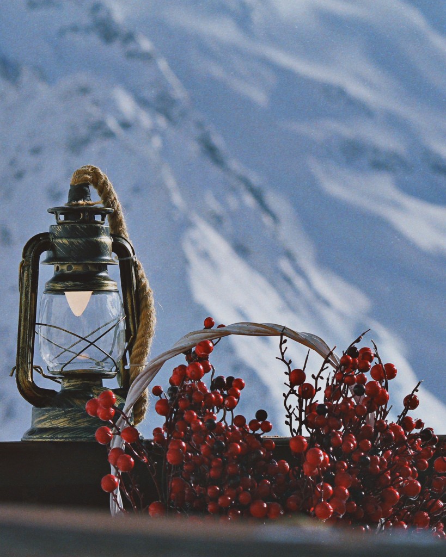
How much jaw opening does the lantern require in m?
0.12 metres
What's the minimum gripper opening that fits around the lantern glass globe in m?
0.09 metres
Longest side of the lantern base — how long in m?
0.11 metres
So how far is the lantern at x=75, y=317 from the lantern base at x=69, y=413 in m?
0.10 metres
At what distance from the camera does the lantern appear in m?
0.99 metres
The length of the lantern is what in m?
0.26 metres
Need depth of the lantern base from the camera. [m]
0.94 metres
